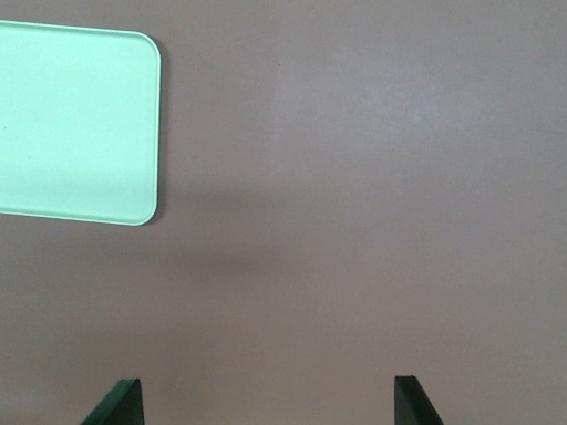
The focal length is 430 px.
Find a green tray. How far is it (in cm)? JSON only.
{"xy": [49, 109], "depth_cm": 60.1}
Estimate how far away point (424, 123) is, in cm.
58.7
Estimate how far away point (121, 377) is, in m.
0.680
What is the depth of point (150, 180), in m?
0.615
